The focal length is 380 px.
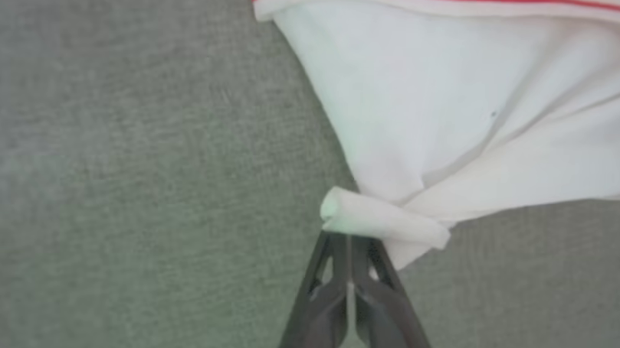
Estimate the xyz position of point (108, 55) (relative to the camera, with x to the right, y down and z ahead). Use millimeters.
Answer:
(-59, -35, 116)

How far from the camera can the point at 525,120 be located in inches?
4.44

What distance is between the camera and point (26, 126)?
11.7cm

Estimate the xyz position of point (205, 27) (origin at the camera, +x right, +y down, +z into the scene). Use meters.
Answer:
(-0.031, -0.044, 0.115)

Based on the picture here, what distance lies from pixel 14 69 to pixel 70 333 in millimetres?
84

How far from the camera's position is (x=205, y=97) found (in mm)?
117

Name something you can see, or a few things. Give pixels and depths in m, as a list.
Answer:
- white sleeve (477, 110): 0.115 m

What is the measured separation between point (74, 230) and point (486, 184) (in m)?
0.129

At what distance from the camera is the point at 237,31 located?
0.115 meters

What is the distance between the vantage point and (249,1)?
0.376ft

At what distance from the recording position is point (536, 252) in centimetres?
12.4

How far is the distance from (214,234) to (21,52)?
7.8 cm

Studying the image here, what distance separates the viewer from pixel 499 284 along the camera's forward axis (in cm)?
12.5

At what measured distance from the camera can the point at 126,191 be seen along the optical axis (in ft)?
0.391

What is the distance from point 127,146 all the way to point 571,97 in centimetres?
14.1
